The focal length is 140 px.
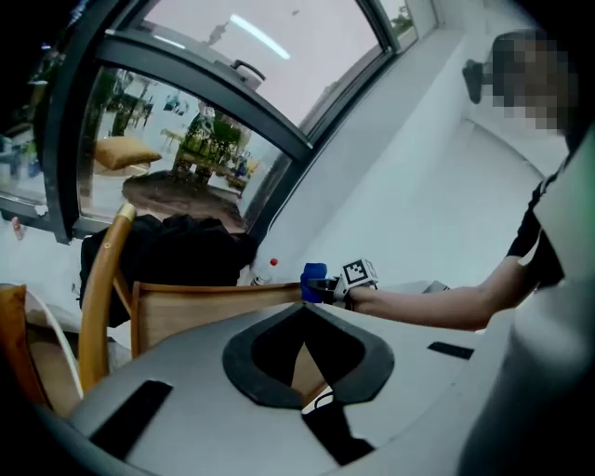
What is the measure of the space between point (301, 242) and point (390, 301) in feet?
1.23

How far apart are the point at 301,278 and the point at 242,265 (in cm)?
28.1

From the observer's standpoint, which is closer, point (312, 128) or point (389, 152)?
point (389, 152)

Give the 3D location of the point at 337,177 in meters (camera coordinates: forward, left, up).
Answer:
(0.485, -0.141, 0.219)

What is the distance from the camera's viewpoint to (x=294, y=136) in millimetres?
480

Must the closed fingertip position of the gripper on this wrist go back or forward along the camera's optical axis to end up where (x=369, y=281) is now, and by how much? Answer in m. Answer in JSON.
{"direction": "forward", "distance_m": 0.187}

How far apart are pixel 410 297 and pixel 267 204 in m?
0.68

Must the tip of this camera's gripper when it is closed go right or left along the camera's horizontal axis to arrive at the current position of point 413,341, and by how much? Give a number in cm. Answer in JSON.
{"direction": "right", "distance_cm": 4.5}

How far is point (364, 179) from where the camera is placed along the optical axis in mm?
428

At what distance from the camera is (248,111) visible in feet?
1.13

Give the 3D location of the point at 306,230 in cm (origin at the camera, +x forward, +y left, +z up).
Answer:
(54.7, -2.7, 2.5)

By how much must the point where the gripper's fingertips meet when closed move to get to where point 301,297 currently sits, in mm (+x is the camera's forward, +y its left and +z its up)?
(290, 2, -129)

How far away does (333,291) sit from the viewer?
34.2 cm

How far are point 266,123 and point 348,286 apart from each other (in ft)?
1.86

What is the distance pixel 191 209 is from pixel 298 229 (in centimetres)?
101.5

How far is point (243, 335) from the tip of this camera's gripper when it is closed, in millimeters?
63

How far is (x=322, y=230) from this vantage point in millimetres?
505

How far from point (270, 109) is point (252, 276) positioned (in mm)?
714

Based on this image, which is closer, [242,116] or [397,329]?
[397,329]

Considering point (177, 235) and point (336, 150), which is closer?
point (177, 235)

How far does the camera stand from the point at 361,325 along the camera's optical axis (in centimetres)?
6.6

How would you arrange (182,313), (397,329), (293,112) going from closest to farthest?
(397,329) < (182,313) < (293,112)

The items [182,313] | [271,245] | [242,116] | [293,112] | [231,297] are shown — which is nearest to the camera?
[182,313]

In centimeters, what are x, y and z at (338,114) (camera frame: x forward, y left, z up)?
(47.5, -16.7, 51.9)

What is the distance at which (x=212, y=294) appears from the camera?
26.2 cm

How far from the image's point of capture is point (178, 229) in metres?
0.32

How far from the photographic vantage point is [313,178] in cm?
55.2
